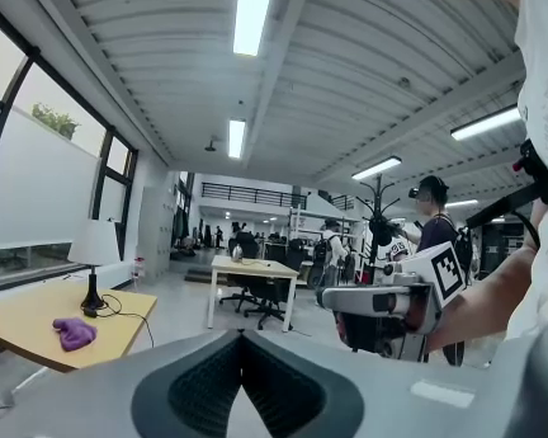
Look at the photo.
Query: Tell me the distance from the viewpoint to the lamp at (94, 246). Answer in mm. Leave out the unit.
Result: 504
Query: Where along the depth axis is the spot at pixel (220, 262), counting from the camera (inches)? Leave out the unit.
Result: 86.0
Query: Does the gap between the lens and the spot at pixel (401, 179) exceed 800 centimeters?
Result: nope
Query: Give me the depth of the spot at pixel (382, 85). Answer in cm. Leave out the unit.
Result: 185.3
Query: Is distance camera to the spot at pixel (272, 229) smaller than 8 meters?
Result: yep
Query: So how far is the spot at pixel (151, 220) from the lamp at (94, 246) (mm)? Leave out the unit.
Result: 2992
